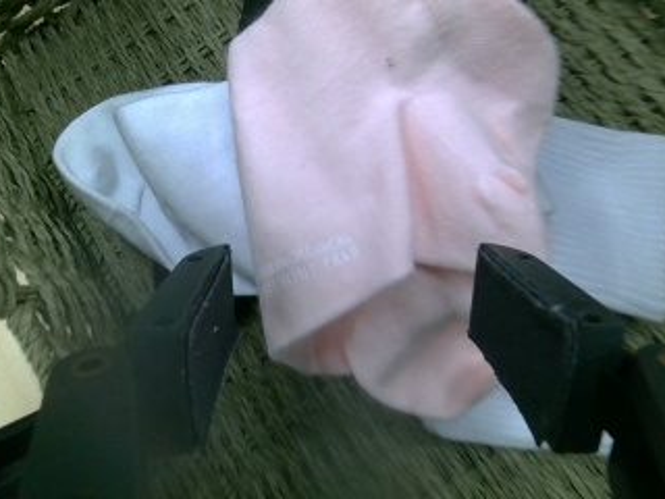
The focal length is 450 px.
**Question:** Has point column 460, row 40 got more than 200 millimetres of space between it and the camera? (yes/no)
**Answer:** No.

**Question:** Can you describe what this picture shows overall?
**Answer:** A pink sock lies across pale, whitish-blue socks on a dark greenish woven surface. Two black gripper fingers reach in from the bottom of the picture, one on each side.

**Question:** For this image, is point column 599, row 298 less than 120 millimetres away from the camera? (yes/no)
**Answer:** No.

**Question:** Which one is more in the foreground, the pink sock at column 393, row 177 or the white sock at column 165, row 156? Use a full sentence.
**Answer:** From the camera's viewpoint, the closer of the pink sock at column 393, row 177 and the white sock at column 165, row 156 is the pink sock.

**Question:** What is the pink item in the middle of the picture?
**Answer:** It is a sock with some faint pale lettering on it.

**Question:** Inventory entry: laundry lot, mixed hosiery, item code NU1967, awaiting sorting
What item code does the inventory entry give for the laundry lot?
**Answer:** The item code given is NU1967.

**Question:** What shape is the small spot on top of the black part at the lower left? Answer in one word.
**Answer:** Round

